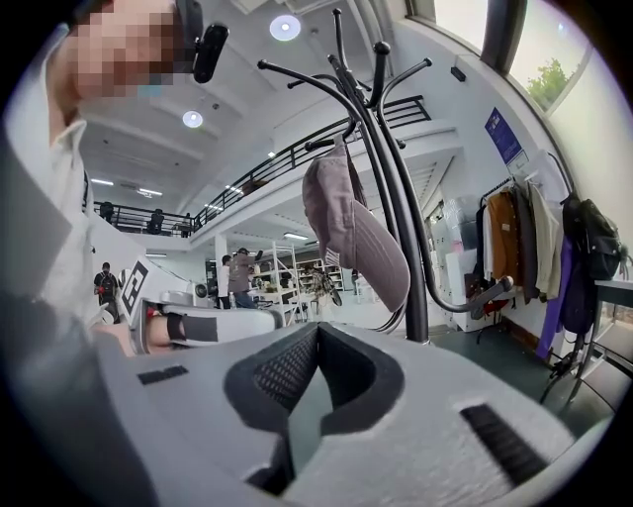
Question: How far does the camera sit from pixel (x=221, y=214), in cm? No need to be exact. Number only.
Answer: 348

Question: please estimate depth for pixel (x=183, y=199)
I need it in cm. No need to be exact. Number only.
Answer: 571

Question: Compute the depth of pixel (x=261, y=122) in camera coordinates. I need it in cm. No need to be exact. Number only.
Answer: 334

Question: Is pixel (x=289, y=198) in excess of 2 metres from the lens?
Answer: Yes.

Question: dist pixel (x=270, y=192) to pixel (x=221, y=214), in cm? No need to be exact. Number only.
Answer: 182

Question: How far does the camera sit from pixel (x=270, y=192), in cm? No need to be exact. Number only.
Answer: 269

